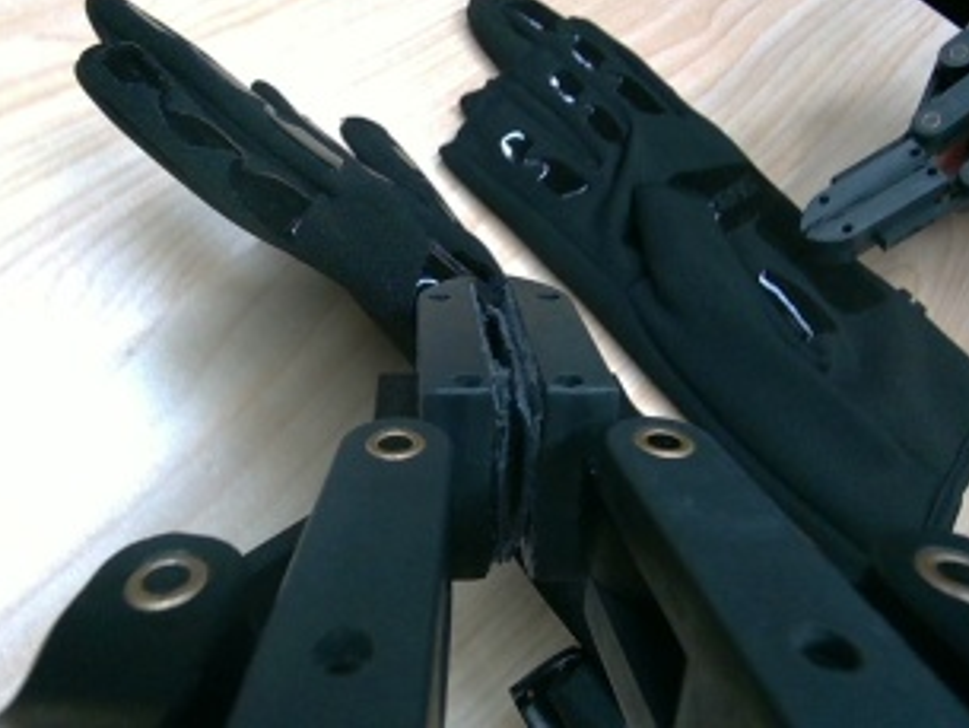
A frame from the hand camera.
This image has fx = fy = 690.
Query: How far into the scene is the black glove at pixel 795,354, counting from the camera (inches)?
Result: 8.1
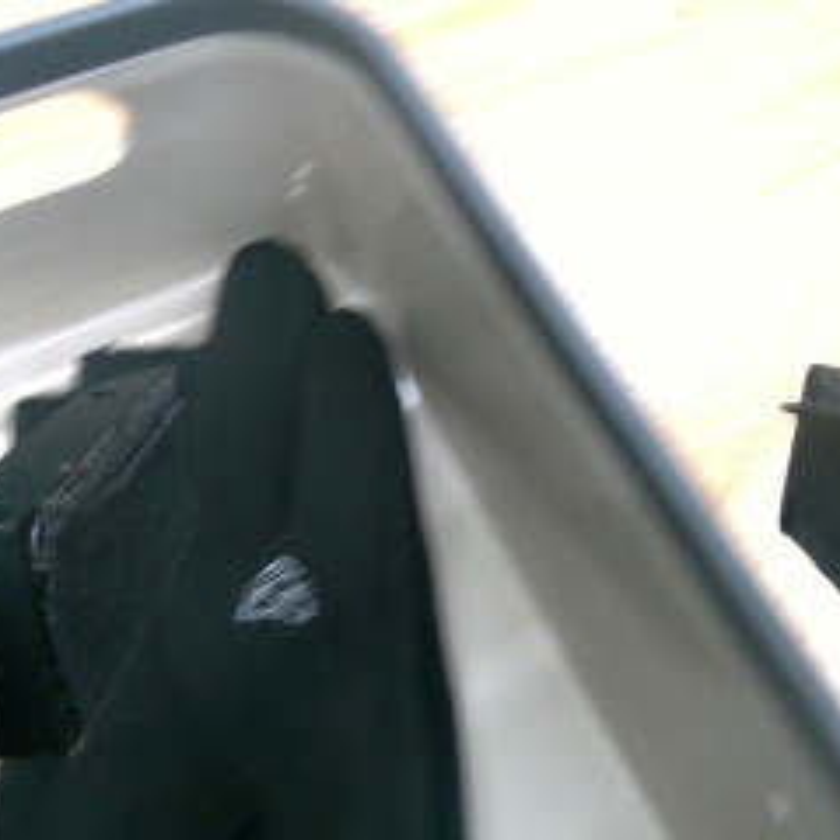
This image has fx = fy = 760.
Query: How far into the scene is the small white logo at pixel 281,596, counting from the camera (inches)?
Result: 7.5
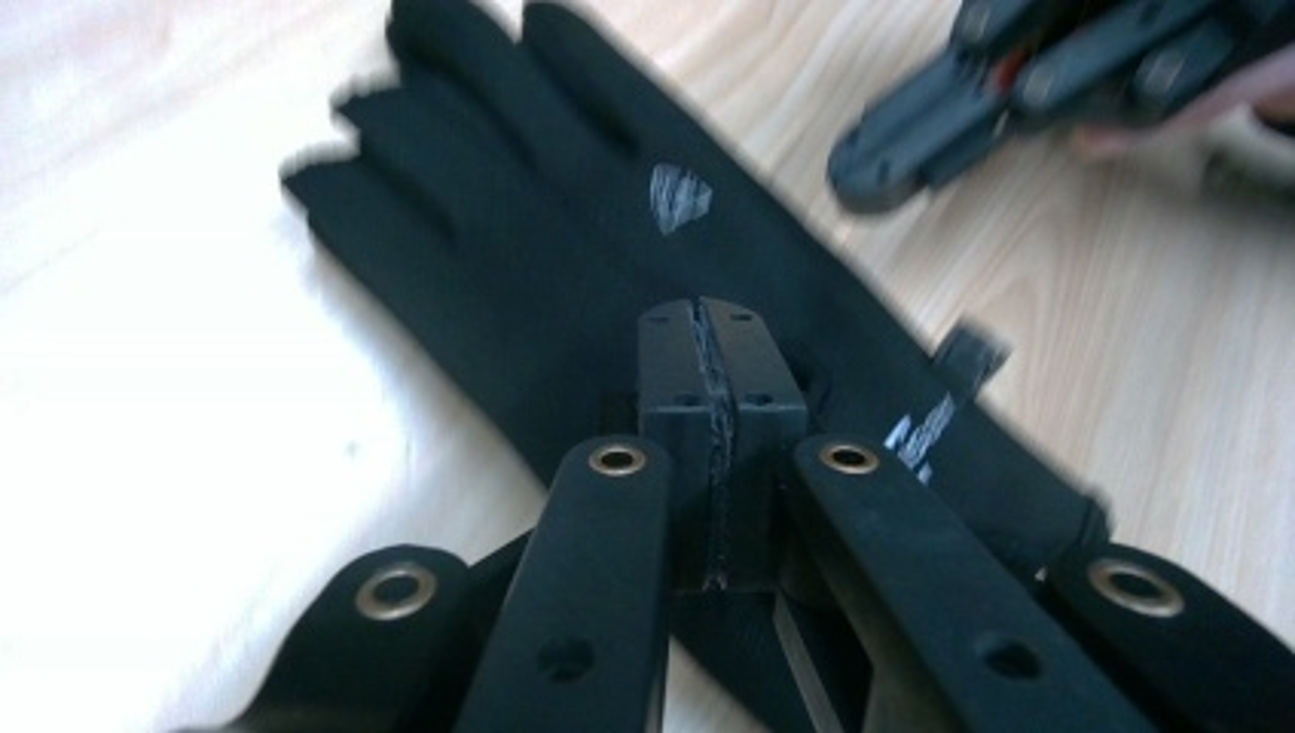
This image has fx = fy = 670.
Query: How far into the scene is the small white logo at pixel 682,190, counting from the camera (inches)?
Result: 7.0
